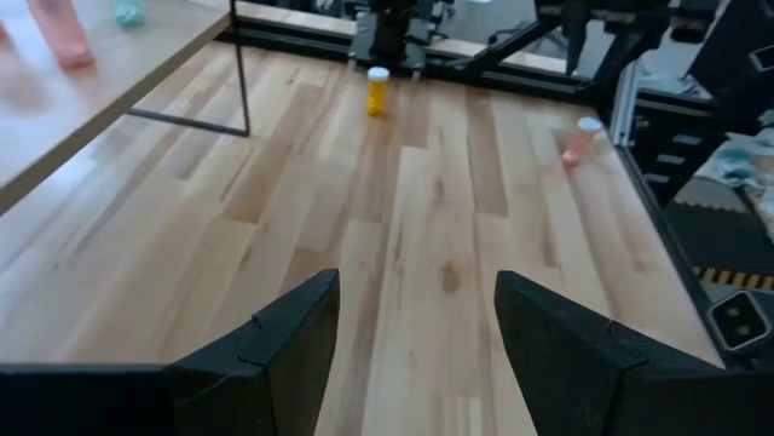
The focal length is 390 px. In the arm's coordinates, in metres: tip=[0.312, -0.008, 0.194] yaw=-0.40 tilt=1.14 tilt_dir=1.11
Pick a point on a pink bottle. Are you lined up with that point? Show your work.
Pink bottle: at (70, 59)
Where the gripper would land if it went straight down: below the image
Offset right in the image ≈ -0.231 m
Offset up in the image ≈ 0.211 m
Image right, in the arm's axes = (cos(yaw), sin(yaw)) = (cos(-0.40), sin(-0.40)) = (0.921, -0.389)
Image up, in the arm's axes = (-sin(yaw), cos(yaw)) = (0.389, 0.921)
Move = offset right × image right + offset up × image up = -0.231 × (0.921, -0.389) + 0.211 × (0.389, 0.921) = (-0.131, 0.284) m
Target = tip + move = (0.312, -0.008) + (-0.131, 0.284) = (0.181, 0.276) m
Distance to move = √((-0.131)² + 0.284²) = 0.313 m
Lined up (within 0.02 m)? 0.313 ≥ 0.02, so no
